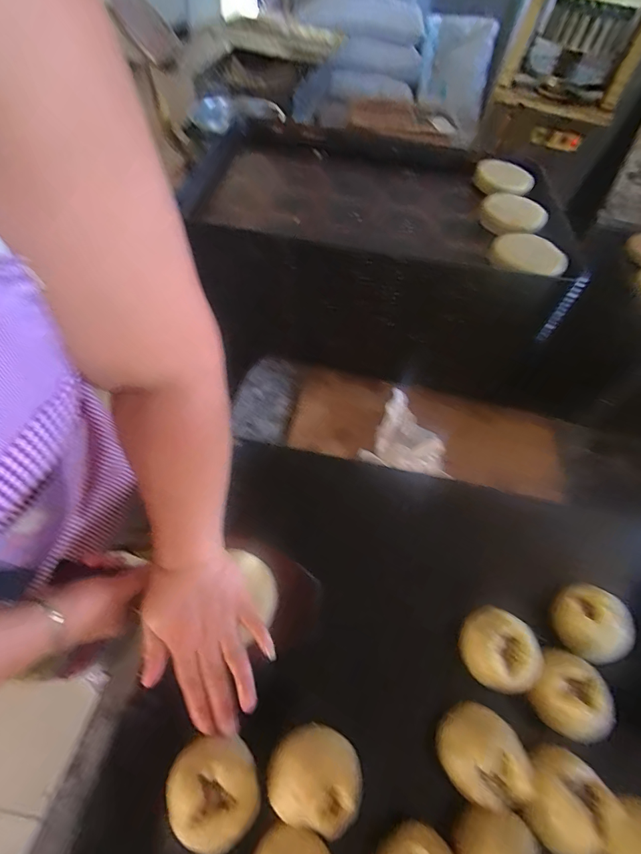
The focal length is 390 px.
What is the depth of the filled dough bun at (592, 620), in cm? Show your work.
Edges: (551, 625), (634, 625)
Physical size ≈ 9.6 cm
Size in the image = 634 - 551 = 83 px
Depth = focal length · physical size / size in the image = 390 · 9.6 / 83 = 45.1 cm
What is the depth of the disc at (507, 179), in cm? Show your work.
Edges: (472, 178), (534, 179)
Physical size ≈ 11.5 cm
Size in the image = √((534 - 472)² + (179 - 178)²) = 62 px
Depth = focal length · physical size / size in the image = 390 · 11.5 / 62 = 72.3 cm
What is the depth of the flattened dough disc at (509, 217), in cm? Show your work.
Edges: (478, 214), (548, 214)
Physical size ≈ 11.4 cm
Size in the image = 548 - 478 = 70 px
Depth = focal length · physical size / size in the image = 390 · 11.4 / 70 = 63.5 cm
